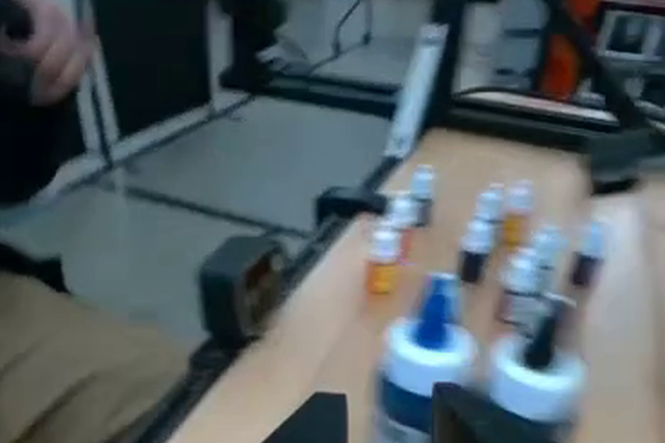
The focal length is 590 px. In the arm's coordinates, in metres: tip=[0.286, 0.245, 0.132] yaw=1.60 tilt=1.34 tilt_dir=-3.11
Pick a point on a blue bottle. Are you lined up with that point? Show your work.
Blue bottle: at (429, 358)
Where the gripper would land if lowered vertically: below the picture
Error right in the picture: about 0.022 m
Error up in the picture: about 0.073 m
Picture right, in the arm's axes = (cos(yaw), sin(yaw)) = (cos(1.60), sin(1.60)) = (-0.029, 1.000)
Picture up, in the arm's axes = (-sin(yaw), cos(yaw)) = (-1.000, -0.029)
Move = error right * picture right + error up * picture up = 0.022 * (-0.029, 1.000) + 0.073 * (-1.000, -0.029) = (-0.074, 0.020) m
Goal = tip + move = (0.286, 0.245) + (-0.074, 0.020) = (0.212, 0.265) m
Length of the move = sqrt((-0.074)^2 + 0.020^2) = 0.077 m
Lined up (within 0.02 m)? 0.077 >= 0.02, so no
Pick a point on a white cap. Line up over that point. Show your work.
White cap: at (477, 245)
Where the gripper would land if lowered vertically: below the picture
Error right in the picture: about 0.087 m
Error up in the picture: about 0.271 m
Picture right, in the arm's axes = (cos(yaw), sin(yaw)) = (cos(1.60), sin(1.60)) = (-0.029, 1.000)
Picture up, in the arm's axes = (-sin(yaw), cos(yaw)) = (-1.000, -0.029)
Move = error right * picture right + error up * picture up = 0.087 * (-0.029, 1.000) + 0.271 * (-1.000, -0.029) = (-0.274, 0.079) m
Goal = tip + move = (0.286, 0.245) + (-0.274, 0.079) = (0.012, 0.324) m
Length of the move = sqrt((-0.274)^2 + 0.079^2) = 0.285 m
Lined up before the move (within 0.02 m)? 0.285 >= 0.02, so no
